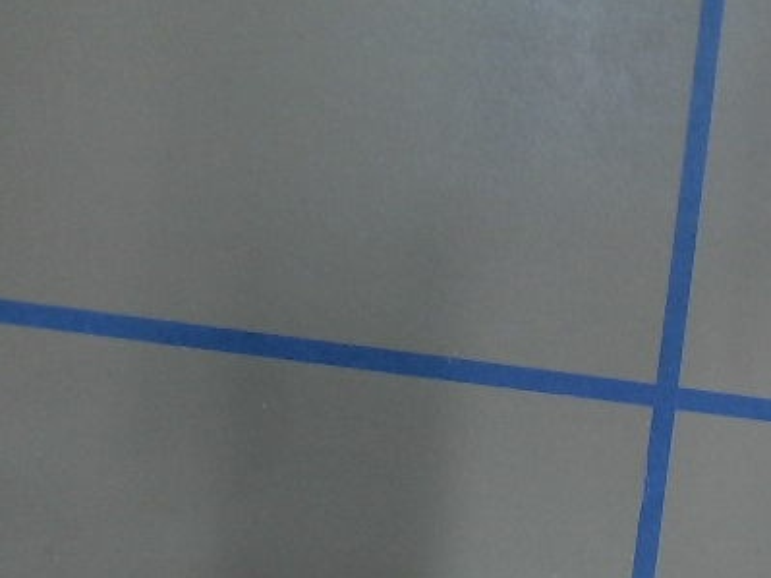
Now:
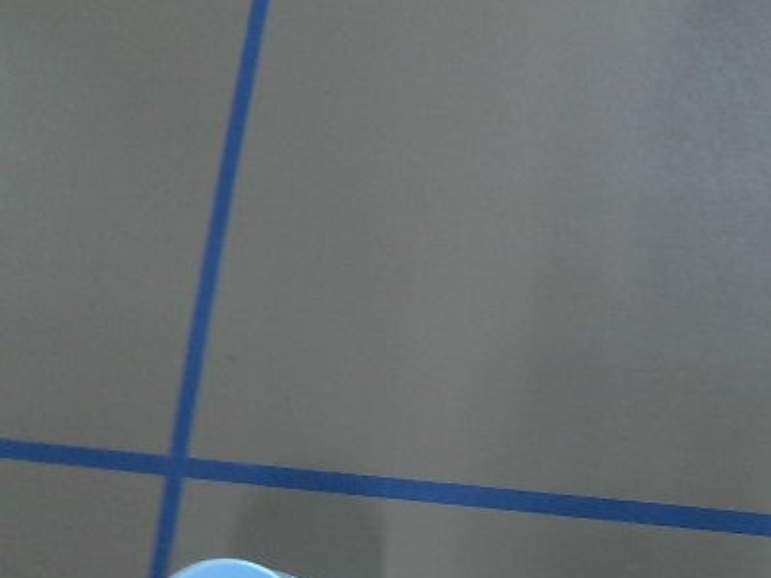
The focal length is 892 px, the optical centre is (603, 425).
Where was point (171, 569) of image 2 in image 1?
out of view
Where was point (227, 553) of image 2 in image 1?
out of view
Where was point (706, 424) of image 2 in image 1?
[353, 250]
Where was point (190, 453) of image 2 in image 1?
out of view
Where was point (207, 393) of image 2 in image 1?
out of view
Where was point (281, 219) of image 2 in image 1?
out of view
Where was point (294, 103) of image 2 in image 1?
out of view
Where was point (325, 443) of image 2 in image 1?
out of view
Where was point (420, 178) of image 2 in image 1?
out of view
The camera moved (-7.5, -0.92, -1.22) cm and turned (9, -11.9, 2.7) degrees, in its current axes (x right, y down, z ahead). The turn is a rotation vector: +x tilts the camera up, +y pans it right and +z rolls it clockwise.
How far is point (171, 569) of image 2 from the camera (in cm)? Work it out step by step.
In image 1: out of view, so can't triangulate
Depth by eye: about 43.7 cm
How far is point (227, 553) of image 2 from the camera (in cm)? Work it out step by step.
In image 1: out of view, so can't triangulate
Depth by eye: about 43.5 cm
